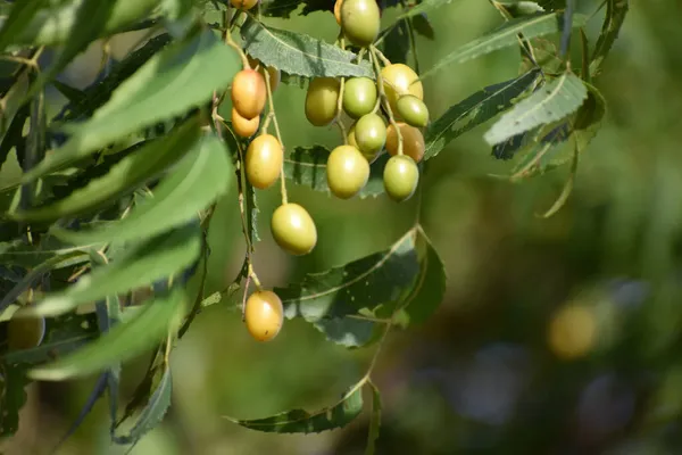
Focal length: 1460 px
[request] For a two-finger grasp, how wide is the green neem fruit at column 347, row 172, in centimeters?
[reply] about 1.3 cm
[request] how wide the orange-tinged fruit at column 264, row 160 is, in centimeters?
[reply] about 1.1 cm
[request] What is the true length of the green leaf at column 151, row 97, not its size in pixels, in centimeters?
[reply] about 6.1 cm
[request] Tell me the actual length of the orange-tinged fruit at column 264, row 160. Report lengths in centimeters.
[reply] about 1.7 cm
